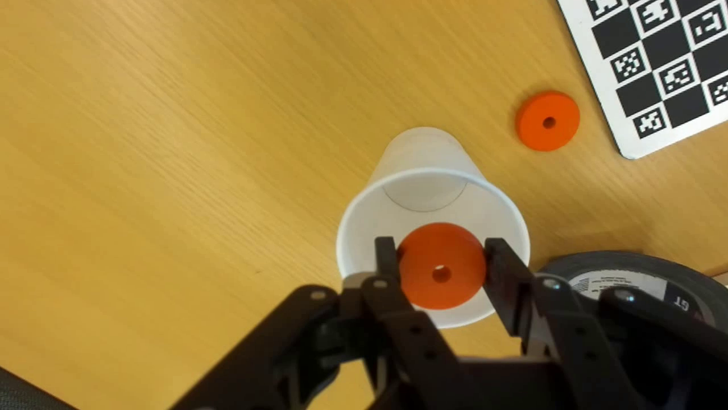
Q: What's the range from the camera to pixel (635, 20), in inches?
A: 9.0 inches
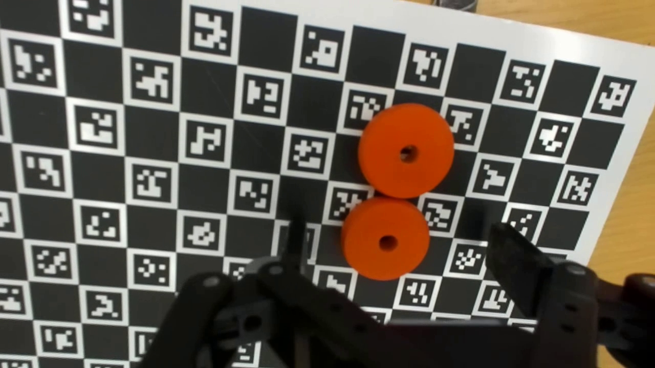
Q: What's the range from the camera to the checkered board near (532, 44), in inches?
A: 5.7 inches
